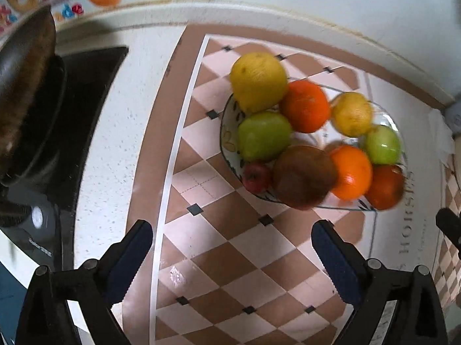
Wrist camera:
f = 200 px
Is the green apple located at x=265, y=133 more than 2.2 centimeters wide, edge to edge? yes
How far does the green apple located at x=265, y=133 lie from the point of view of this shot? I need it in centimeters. 18.7
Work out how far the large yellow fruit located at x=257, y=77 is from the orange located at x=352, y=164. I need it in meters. 0.131
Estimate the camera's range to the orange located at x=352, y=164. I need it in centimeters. 18.3
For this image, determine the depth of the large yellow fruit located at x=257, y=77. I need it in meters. 0.174
